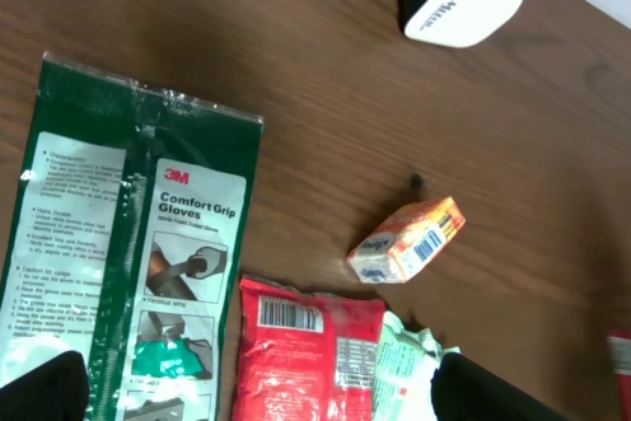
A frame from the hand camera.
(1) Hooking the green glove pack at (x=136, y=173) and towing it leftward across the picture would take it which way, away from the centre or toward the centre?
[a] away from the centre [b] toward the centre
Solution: a
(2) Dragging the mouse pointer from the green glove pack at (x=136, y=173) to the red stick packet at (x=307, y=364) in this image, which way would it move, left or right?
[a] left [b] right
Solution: b
